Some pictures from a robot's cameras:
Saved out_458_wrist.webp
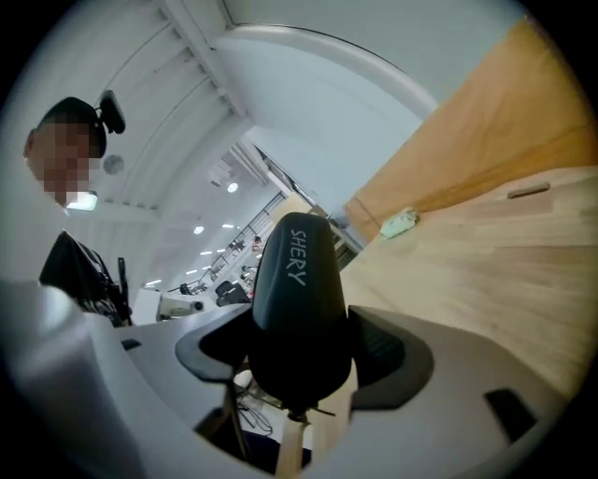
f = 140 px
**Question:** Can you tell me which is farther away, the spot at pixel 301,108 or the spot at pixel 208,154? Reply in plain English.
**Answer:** Ranking the spot at pixel 301,108 and the spot at pixel 208,154 by depth, the farther comes out as the spot at pixel 208,154.

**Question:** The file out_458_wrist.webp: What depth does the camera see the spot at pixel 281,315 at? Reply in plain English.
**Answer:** The distance between the lens and the spot at pixel 281,315 is 0.087 m.

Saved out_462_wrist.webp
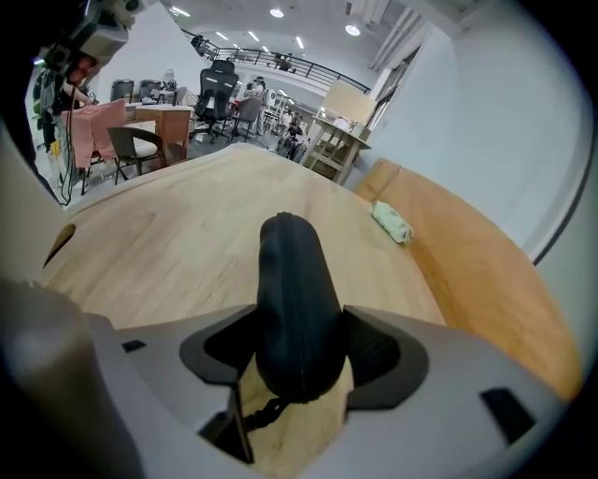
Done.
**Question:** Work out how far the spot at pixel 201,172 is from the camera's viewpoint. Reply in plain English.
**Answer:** The spot at pixel 201,172 is at a depth of 0.239 m.

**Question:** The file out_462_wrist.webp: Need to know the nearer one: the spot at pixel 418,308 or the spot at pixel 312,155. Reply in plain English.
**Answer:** Looking at the spot at pixel 418,308 and the spot at pixel 312,155, what sits nearer the lens is the spot at pixel 418,308.

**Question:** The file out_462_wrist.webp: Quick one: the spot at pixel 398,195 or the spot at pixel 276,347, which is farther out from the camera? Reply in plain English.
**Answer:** Checking the spot at pixel 276,347 against the spot at pixel 398,195, the farther from the camera turns out to be the spot at pixel 398,195.

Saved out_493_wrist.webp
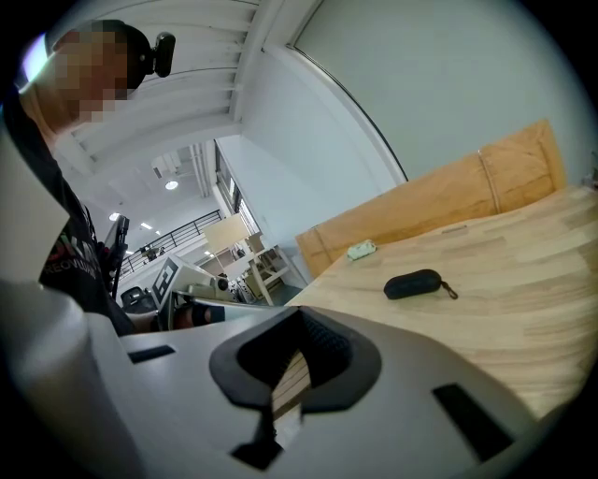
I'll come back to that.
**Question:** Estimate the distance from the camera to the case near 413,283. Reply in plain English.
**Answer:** The range from the camera to the case near 413,283 is 0.299 m.

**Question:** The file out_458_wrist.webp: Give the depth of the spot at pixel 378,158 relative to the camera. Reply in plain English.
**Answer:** The picture puts the spot at pixel 378,158 at a depth of 0.611 m.

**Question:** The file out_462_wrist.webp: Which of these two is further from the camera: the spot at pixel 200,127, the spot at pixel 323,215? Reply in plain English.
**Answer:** Of the pair the spot at pixel 200,127 and the spot at pixel 323,215, the one farther out is the spot at pixel 200,127.

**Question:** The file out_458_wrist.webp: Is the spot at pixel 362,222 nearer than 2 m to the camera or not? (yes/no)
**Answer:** Yes.

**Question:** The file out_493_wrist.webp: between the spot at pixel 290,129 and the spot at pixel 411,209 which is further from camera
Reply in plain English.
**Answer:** Of the two, the spot at pixel 290,129 and the spot at pixel 411,209, the farther is the spot at pixel 290,129.

